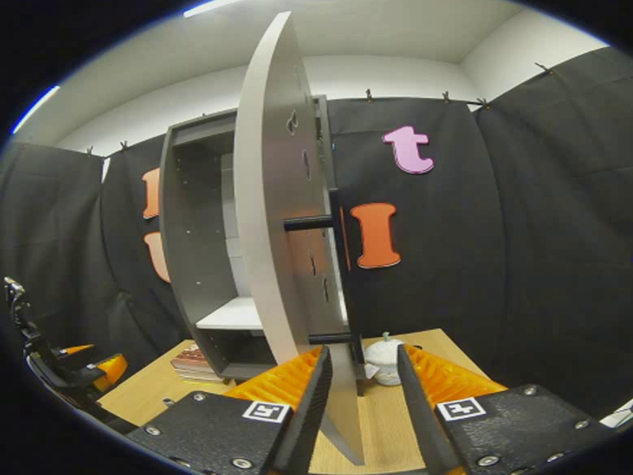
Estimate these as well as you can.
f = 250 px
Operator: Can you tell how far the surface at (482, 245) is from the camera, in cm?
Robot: 91.7 cm
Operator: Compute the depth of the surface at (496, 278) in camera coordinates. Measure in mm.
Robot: 908 mm
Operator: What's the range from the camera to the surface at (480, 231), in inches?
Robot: 36.1 in
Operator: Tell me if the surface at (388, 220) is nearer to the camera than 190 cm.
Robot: yes
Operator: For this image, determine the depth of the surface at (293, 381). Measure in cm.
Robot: 9.8 cm
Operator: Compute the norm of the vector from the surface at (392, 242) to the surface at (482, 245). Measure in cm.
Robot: 42.4 cm
